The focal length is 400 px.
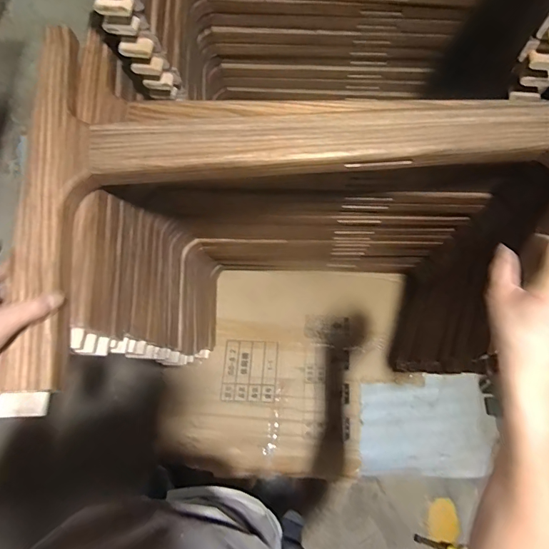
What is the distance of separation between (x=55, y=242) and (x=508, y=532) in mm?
556

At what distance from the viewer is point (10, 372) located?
0.462 meters

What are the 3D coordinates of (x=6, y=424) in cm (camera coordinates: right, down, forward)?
(-91.7, 50.7, 152.3)

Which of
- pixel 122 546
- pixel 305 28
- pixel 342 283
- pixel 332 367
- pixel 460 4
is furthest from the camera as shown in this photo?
pixel 342 283

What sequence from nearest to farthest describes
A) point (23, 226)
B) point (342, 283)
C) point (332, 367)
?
point (23, 226), point (332, 367), point (342, 283)

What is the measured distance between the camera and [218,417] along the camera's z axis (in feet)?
4.252

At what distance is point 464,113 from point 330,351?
0.917 meters

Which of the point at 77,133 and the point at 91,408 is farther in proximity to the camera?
the point at 91,408

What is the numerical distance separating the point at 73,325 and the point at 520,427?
49.5 centimetres

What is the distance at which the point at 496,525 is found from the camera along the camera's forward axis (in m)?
0.353

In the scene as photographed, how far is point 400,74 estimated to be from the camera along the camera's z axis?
1029 millimetres

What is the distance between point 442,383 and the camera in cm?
130.5

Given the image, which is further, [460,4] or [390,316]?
[390,316]

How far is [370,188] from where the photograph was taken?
72.4 centimetres

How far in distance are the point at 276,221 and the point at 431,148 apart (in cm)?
42.5

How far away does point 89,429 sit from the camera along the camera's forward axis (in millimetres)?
1492

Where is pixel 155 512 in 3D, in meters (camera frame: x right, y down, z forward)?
(-0.109, 0.219, 0.408)

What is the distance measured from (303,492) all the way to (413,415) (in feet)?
1.408

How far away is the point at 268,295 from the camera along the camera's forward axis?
1.501m

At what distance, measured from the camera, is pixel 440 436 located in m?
1.253

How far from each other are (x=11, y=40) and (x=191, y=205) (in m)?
2.220

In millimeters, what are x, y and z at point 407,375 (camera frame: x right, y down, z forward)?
(430, 319, 1298)

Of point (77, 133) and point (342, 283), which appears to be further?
point (342, 283)
